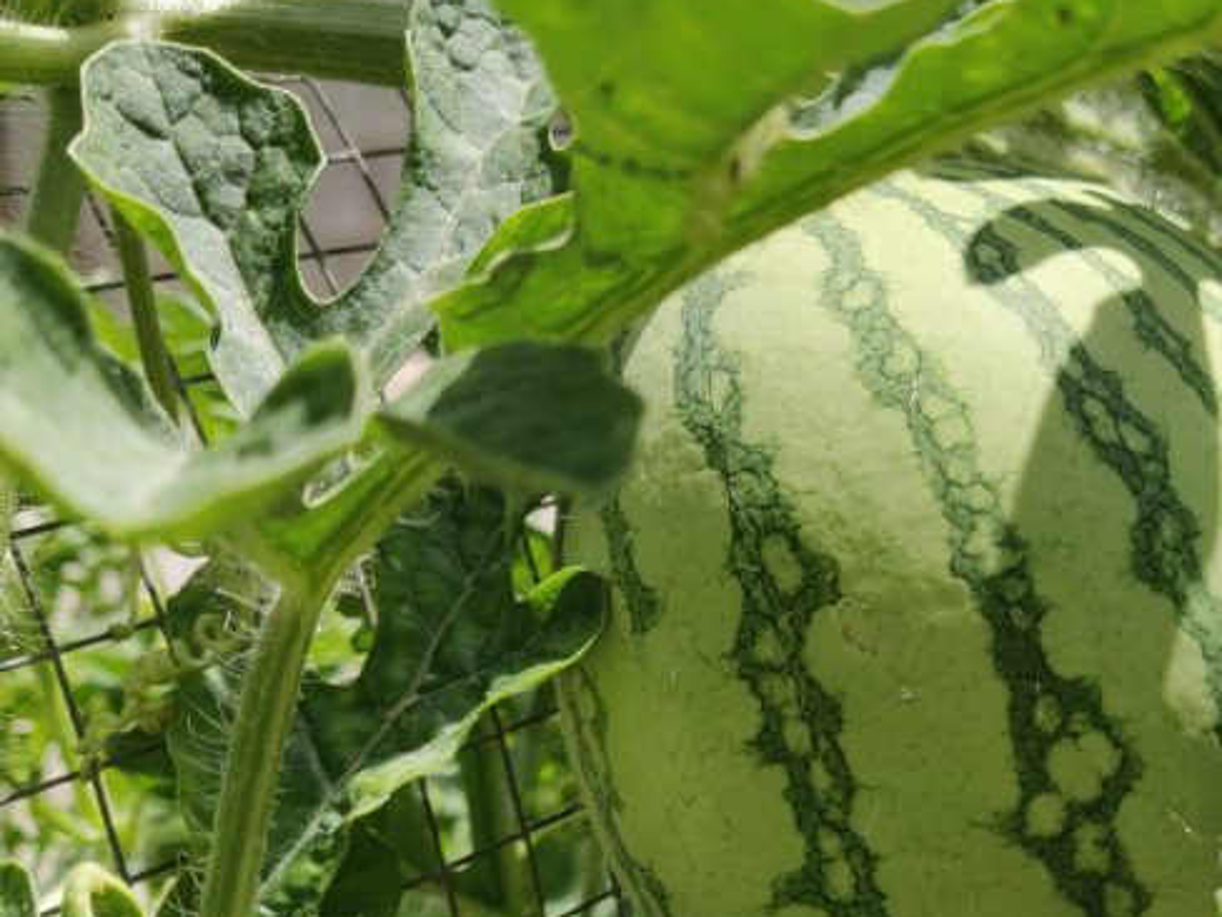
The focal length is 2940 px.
Q: Next, the distance between the watermelon at column 962, row 620 and the watermelon leaf at column 279, row 174. Round it. Reply in plain English.
A: approx 15 centimeters
